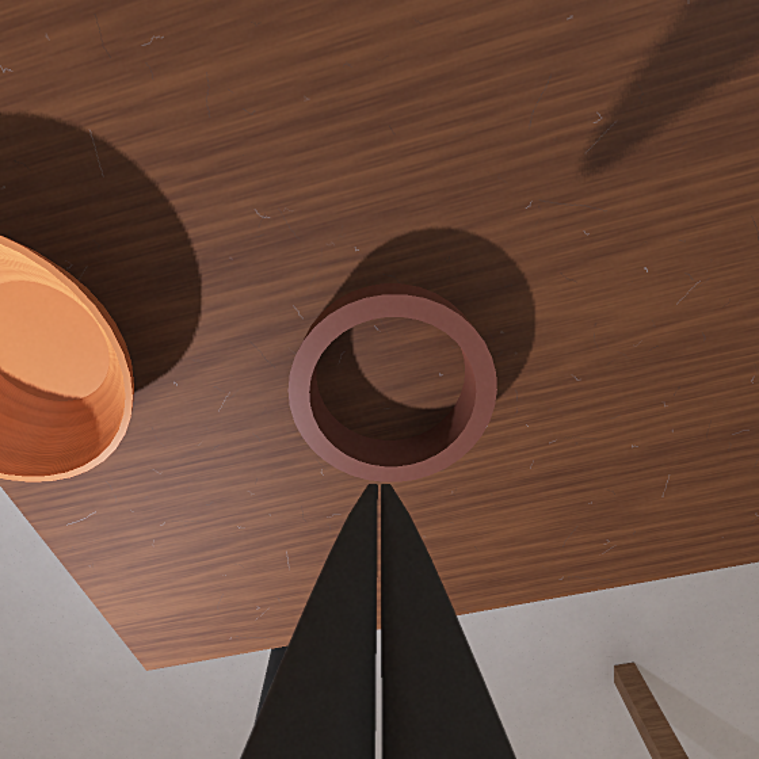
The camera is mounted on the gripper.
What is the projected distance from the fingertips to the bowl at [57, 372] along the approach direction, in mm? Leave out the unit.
83
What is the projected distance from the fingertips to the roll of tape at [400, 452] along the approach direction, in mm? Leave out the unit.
79
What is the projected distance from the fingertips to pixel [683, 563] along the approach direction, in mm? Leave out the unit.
96
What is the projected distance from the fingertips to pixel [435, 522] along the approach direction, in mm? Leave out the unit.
92
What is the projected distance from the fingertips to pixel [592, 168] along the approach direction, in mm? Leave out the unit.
89
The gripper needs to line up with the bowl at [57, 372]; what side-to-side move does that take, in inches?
6.2 to the left
